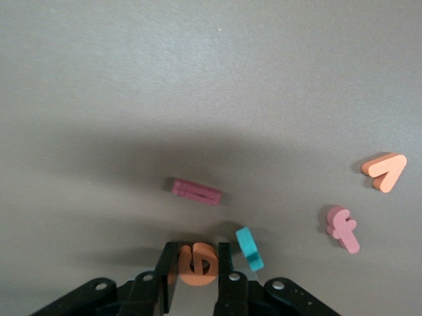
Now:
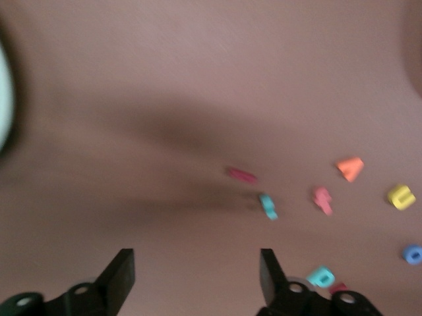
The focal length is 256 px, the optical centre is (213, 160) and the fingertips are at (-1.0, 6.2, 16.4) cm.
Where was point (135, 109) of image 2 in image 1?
out of view
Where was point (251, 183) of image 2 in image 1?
[214, 204]
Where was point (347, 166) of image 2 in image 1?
[380, 168]
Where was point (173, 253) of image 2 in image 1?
out of view
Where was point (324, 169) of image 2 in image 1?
[341, 177]
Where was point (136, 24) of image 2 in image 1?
out of view
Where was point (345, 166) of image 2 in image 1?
[376, 170]
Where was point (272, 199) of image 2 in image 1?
[256, 236]
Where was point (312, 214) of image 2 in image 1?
[327, 254]
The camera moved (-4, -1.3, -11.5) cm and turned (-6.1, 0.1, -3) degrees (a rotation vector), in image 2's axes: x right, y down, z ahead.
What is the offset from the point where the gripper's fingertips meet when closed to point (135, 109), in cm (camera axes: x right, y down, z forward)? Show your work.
In image 1: out of view, so can't triangulate
Depth by eye ≈ 23.4 cm
Right of the camera = (x − centre x) × depth ÷ focal length = (135 − 213) × 23.4 ÷ 256 = -7.1 cm
Down from the camera = (y − centre y) × depth ÷ focal length = (109 − 160) × 23.4 ÷ 256 = -4.7 cm
Offset = (right, down, depth) − fingertips = (-7.1, -4.7, 23.4) − (-1.0, 6.2, 16.4) = (-6.1, -10.9, 7.0) cm
Is that point where the fingertips would close? no
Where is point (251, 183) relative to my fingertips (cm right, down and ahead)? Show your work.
In image 1: (214, 204)
Lens distortion: small
Without the rotation = (214, 204) rotated by (6.1, -0.1, 3) degrees = (212, 176)
Disparity in x = 212 − 251 = -39 px
Pixels from centre = 212 − 213 = -1 px
Depth = (focal length × move right − pixels from centre × move ahead) ÷ disparity = (256 × (-4) − (-1) × (-11.5)) ÷ (-39) = (-1024 − 11.5) ÷ (-39) = -1035.5 ÷ (-39) = 26.6 cm
Right of the camera = (x − centre x) × depth ÷ focal length = (251 − 213) × 26.6 ÷ 256 = 3.9 cm
Down from the camera = (y − centre y) × depth ÷ focal length = (183 − 160) × 26.6 ÷ 256 = 2.4 cm
Offset = (right, down, depth) − fingertips = (3.9, 2.4, 26.6) − (-1.0, 6.2, 16.4) = (4.9, -3.8, 10.2) cm
Is that point where the fingertips would close? no
